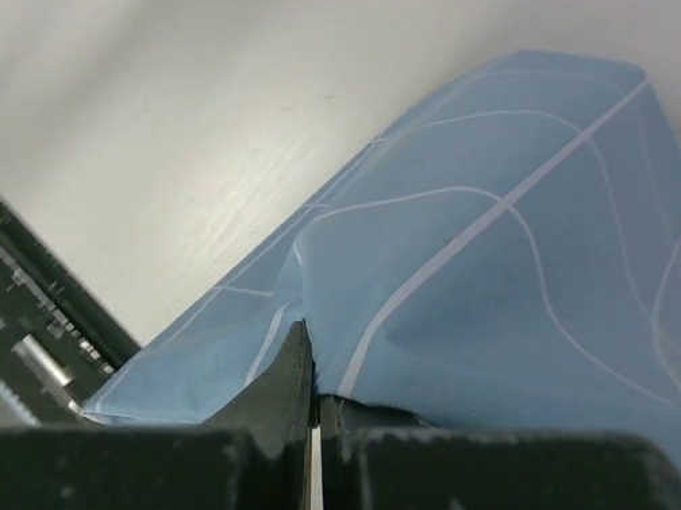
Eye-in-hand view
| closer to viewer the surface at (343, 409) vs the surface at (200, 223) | The surface at (343, 409) |
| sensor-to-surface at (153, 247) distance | 515 mm |
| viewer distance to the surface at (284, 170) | 476 mm |
